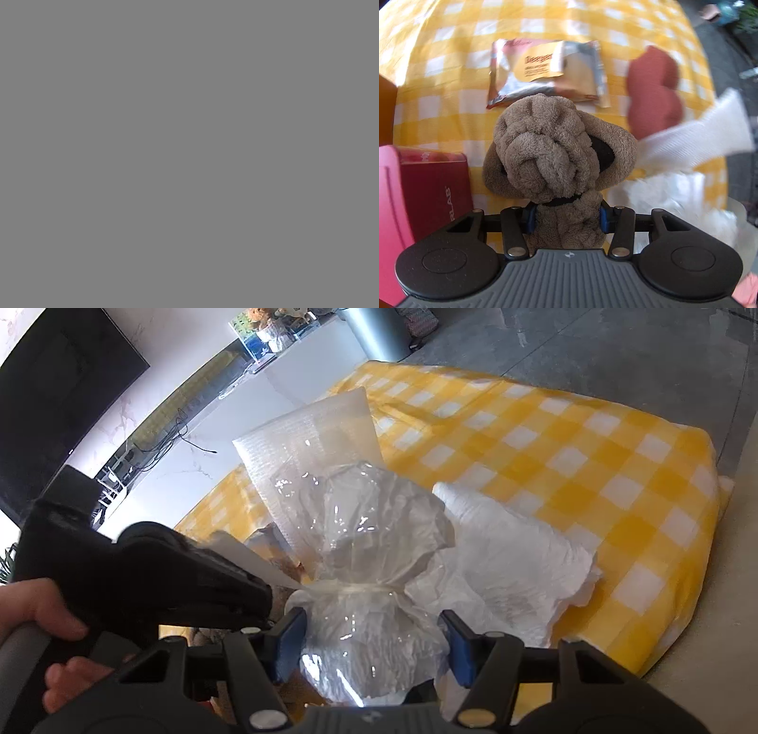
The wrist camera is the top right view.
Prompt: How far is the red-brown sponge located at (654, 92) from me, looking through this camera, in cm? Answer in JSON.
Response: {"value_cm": 19.5}

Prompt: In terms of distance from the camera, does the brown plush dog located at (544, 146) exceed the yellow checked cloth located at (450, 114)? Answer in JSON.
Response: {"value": false}

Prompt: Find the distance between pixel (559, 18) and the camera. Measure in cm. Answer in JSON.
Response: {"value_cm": 17.2}

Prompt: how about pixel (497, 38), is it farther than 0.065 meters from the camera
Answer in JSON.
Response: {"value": true}

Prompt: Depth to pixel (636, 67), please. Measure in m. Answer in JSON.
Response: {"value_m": 0.201}

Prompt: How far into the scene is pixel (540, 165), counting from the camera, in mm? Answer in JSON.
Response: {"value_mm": 100}

